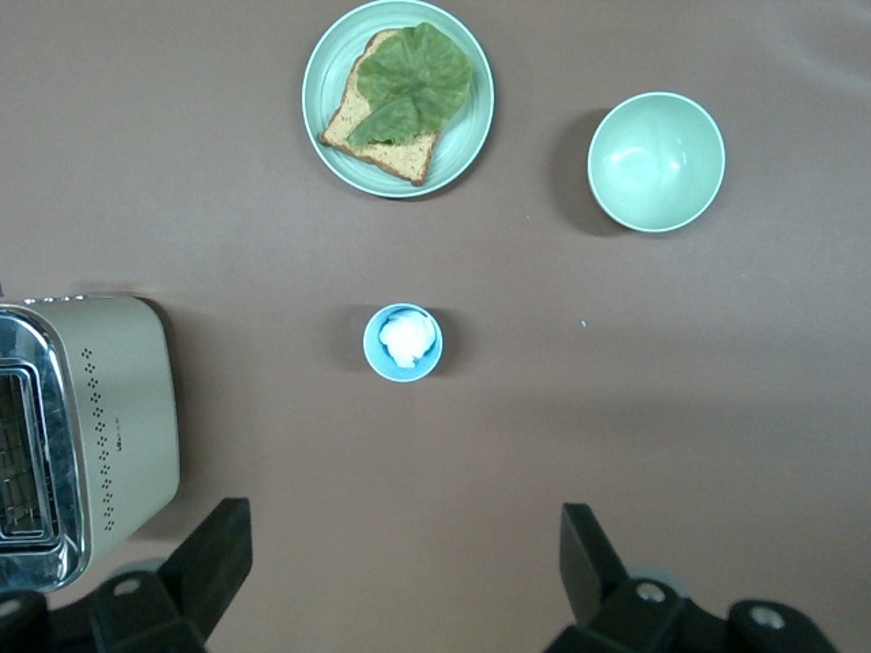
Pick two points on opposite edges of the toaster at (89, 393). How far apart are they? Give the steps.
Actual size ≈ 25.0 cm
Opposite edges: (89, 295), (89, 563)
Size in the image = 563 − 295 = 268 px
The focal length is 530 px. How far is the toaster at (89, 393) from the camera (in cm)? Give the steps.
Depth = focal length × actual size ÷ size in the image = 530 × 25.0 ÷ 268 = 49.4 cm
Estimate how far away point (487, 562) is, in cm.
62.6
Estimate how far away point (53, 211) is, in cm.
58.9
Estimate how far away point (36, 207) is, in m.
0.589
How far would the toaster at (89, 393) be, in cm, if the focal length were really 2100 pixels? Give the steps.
Depth = focal length × actual size ÷ size in the image = 2100 × 25.0 ÷ 268 = 195.9 cm
